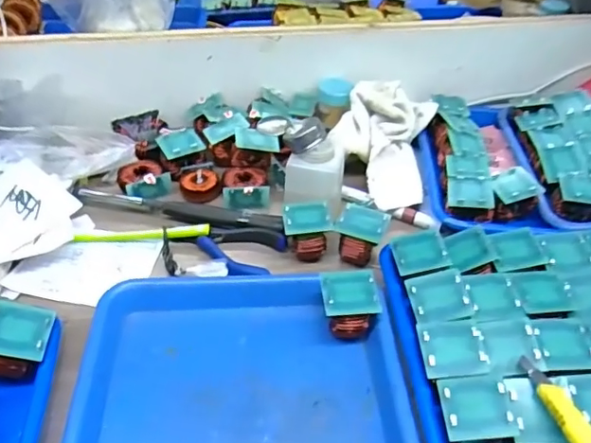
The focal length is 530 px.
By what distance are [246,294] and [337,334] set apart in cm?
9.1

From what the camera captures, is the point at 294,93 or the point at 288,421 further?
the point at 294,93

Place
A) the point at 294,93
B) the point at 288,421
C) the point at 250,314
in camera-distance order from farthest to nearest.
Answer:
the point at 294,93, the point at 250,314, the point at 288,421

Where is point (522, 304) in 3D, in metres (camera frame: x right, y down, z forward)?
(0.191, 0.070, 0.449)

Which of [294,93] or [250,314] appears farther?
[294,93]

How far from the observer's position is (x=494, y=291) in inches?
17.97

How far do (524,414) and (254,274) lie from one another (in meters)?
0.260

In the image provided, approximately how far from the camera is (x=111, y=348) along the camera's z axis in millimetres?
436

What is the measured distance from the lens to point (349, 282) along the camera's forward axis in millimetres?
459

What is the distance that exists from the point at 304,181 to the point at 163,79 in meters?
0.251

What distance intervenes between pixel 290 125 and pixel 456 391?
11.98 inches

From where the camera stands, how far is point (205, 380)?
0.437m

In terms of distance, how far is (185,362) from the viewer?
0.447 m

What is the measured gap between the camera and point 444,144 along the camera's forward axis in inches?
26.33

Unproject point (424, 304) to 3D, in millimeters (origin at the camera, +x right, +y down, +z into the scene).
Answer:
(108, 69, 446)

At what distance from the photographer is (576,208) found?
0.569 meters

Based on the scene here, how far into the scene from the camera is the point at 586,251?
0.499 metres

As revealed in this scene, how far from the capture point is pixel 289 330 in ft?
1.566

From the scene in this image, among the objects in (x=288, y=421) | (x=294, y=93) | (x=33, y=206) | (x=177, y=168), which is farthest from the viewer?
(x=294, y=93)

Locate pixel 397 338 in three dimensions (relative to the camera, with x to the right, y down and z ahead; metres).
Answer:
(0.084, 0.097, 0.442)

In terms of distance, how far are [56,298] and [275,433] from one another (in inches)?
9.63

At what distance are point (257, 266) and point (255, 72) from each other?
0.276 m

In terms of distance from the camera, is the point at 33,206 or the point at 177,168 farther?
the point at 177,168
